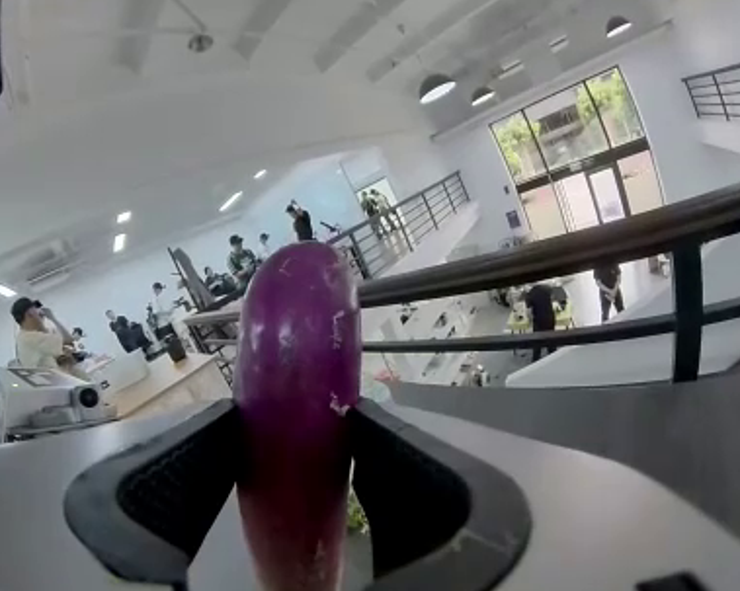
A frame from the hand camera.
Measured from the camera, is the purple eggplant seen at <301, 357> farther than the surface at <270, 131>? (Y/N) -> N.
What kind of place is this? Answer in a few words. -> Upper level of a large indoor hall
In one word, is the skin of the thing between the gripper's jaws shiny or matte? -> Shiny
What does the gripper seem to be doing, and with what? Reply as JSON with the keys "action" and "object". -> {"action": "holding", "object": "eggplant"}
